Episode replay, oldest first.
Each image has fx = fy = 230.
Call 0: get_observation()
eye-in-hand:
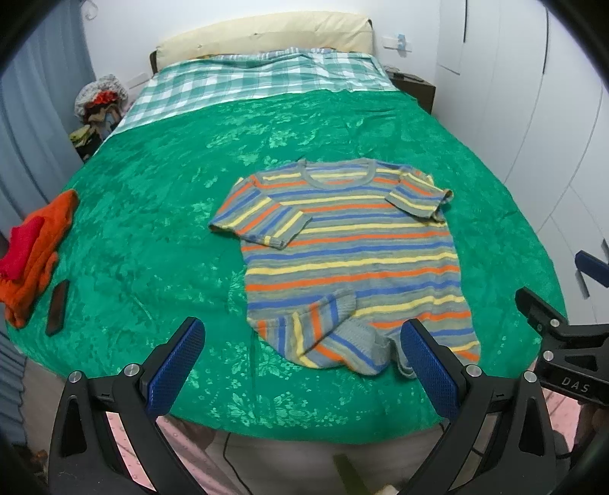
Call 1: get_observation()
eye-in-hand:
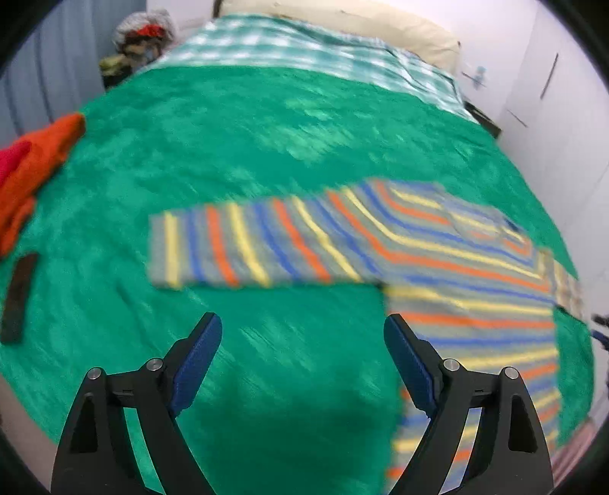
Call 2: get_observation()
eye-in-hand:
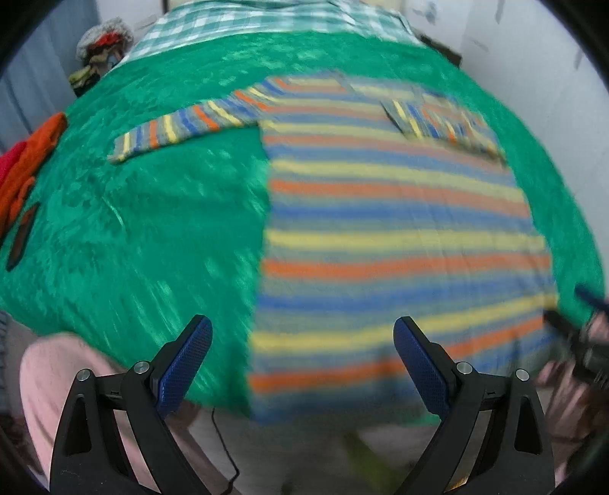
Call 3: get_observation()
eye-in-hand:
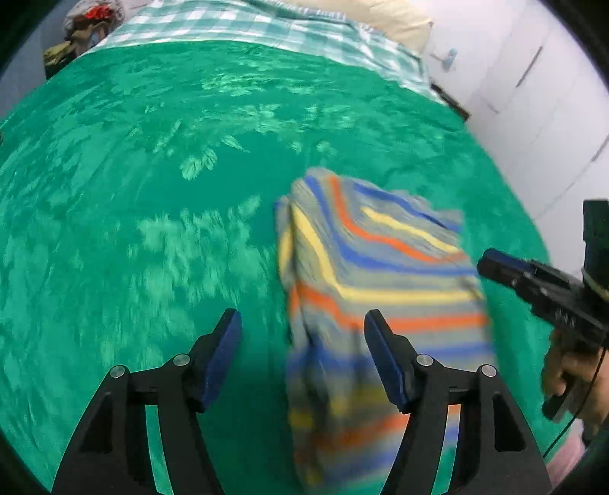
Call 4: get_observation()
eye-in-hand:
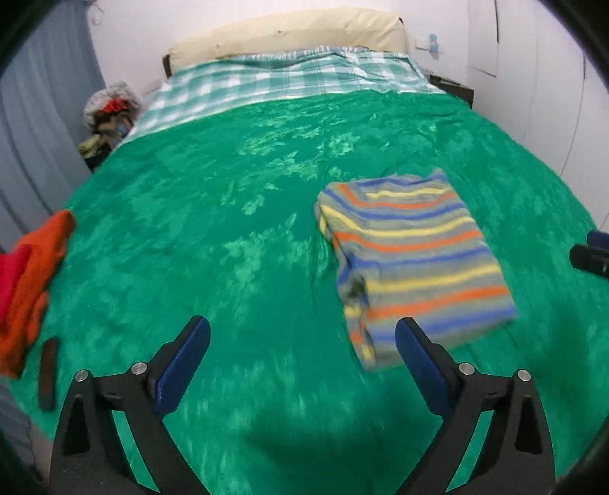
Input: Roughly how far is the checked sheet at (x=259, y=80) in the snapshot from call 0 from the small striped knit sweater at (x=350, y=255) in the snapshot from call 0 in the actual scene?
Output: The distance is about 51.9 inches.
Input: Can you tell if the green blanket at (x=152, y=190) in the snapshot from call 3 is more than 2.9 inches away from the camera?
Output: Yes
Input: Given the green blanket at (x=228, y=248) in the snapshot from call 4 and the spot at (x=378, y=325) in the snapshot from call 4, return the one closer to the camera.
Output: The spot at (x=378, y=325) in the snapshot from call 4 is in front.
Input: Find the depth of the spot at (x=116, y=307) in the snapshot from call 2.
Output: Looks like 6.2 inches.
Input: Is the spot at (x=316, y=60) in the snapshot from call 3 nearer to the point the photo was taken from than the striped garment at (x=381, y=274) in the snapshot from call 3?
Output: No
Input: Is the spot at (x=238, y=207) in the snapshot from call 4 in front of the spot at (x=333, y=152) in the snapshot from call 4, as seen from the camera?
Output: Yes
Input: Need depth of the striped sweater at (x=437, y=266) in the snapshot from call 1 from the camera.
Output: Depth: 9.8 inches.
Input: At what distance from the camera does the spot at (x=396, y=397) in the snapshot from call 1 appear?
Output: It's about 6.5 inches away.
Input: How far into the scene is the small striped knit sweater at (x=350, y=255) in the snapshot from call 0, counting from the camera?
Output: About 14.0 inches from the camera.
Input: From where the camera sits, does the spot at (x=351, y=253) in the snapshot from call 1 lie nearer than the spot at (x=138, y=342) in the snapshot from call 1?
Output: No
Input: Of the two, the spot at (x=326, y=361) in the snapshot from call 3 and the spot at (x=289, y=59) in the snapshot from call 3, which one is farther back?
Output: The more distant is the spot at (x=289, y=59) in the snapshot from call 3.
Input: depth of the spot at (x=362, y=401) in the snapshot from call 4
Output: Looks like 6.6 inches.
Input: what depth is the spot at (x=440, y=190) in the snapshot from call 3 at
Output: It's roughly 11.1 inches from the lens.
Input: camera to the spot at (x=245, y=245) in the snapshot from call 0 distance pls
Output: The camera is 15.1 inches from the spot at (x=245, y=245) in the snapshot from call 0.
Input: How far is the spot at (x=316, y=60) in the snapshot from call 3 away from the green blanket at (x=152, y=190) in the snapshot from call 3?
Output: Best guess: 25.2 inches.
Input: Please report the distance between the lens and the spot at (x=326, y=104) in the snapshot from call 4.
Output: 27.2 inches.
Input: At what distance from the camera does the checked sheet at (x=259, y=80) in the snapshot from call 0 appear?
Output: Around 43.9 inches.
